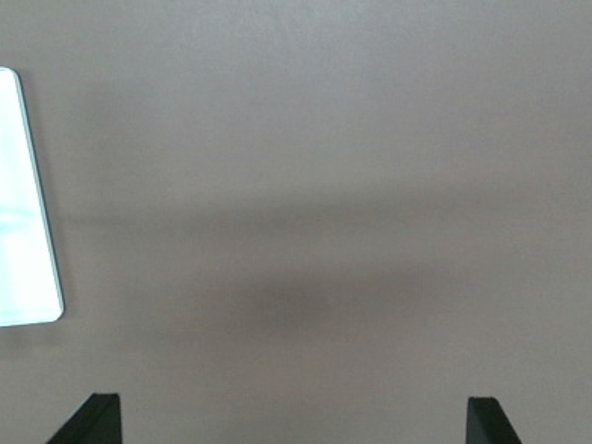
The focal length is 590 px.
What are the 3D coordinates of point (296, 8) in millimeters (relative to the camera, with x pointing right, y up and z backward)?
(1, 185, -499)

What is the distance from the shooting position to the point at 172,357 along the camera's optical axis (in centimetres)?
58.8

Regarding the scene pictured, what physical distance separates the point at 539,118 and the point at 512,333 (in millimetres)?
210

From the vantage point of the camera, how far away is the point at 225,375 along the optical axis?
59.1 centimetres

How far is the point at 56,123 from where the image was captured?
0.533 meters

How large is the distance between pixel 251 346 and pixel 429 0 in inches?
14.28

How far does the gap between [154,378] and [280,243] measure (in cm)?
18.6

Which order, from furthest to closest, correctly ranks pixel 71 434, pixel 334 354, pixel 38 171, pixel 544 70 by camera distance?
pixel 334 354, pixel 38 171, pixel 544 70, pixel 71 434

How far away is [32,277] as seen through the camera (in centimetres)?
56.5

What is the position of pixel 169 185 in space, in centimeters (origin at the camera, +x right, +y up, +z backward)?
(-11.5, 3.4, -54.3)

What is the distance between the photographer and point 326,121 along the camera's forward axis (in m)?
0.523

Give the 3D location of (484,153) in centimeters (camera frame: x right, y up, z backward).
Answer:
(17.2, 6.3, -52.5)

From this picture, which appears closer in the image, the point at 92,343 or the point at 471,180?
the point at 471,180

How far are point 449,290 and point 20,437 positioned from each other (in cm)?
45.4

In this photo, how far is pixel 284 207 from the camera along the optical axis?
0.545 m

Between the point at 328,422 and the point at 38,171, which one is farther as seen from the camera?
the point at 328,422

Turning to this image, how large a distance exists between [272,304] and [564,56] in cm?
35.2

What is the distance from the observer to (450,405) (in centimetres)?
59.1

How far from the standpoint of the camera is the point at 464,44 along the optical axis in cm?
50.0

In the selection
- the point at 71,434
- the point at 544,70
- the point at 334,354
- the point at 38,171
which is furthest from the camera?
the point at 334,354

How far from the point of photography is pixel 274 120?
0.524 metres

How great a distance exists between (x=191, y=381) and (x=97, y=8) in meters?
0.359

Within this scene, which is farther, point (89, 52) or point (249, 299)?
point (249, 299)
